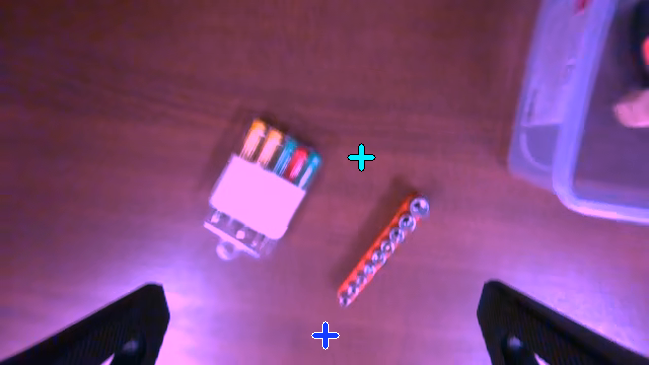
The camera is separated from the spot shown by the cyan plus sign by 29.3 cm.
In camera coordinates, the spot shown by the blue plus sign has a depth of 32.1 cm.
